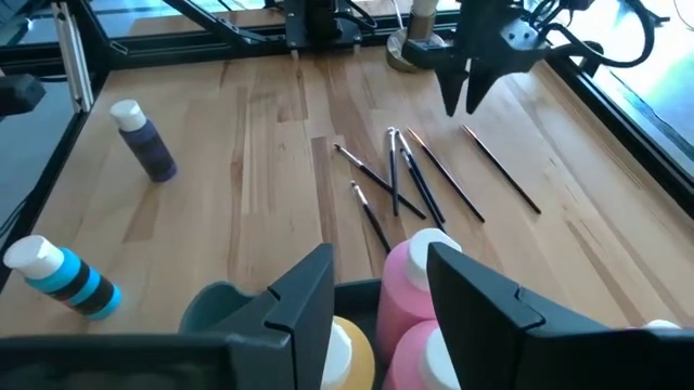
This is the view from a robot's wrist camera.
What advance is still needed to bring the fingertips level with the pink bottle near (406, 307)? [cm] ~5.7 centimeters
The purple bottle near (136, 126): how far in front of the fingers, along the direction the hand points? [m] ~0.270 meters
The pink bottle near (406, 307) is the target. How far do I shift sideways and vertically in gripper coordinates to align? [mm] 17 millimeters to the right, then 65 millimeters down
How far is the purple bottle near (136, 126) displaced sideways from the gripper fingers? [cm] 24.0 centimeters to the left
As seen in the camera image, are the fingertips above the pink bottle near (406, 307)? yes
